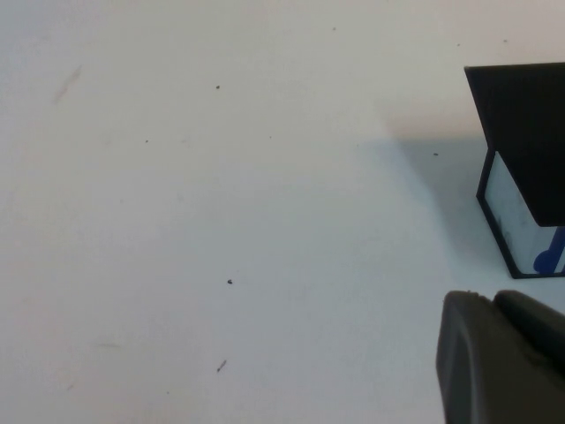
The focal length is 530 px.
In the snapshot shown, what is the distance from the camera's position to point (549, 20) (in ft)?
1.74

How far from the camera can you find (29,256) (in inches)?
14.20

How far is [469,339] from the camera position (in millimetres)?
91

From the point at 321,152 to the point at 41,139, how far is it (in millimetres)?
245

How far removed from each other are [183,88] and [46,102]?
133 mm

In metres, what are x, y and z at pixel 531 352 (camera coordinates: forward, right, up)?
(0.086, 0.040, -0.021)

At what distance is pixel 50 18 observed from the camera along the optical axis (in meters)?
0.67

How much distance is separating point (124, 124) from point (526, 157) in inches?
12.85

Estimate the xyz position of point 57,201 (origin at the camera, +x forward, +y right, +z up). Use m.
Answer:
(0.401, -0.165, 0.013)

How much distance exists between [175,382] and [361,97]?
0.29m

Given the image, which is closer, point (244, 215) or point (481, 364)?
point (481, 364)

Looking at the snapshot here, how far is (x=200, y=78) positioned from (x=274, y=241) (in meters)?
0.24

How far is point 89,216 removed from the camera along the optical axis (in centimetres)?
38.4

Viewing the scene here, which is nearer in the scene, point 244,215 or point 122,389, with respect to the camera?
point 122,389

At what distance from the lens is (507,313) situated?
0.10m

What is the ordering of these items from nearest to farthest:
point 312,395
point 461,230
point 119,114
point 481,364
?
point 481,364
point 312,395
point 461,230
point 119,114

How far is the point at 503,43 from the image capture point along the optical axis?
0.51 metres

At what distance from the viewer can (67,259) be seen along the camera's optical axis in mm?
355

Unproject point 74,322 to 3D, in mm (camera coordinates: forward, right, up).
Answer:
(315, -120, -61)

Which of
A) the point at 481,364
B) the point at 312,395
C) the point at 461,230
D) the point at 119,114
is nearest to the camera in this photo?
the point at 481,364

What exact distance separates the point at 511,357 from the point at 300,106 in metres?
0.40

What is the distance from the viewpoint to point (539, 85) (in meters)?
0.33

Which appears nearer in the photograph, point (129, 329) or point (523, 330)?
point (523, 330)
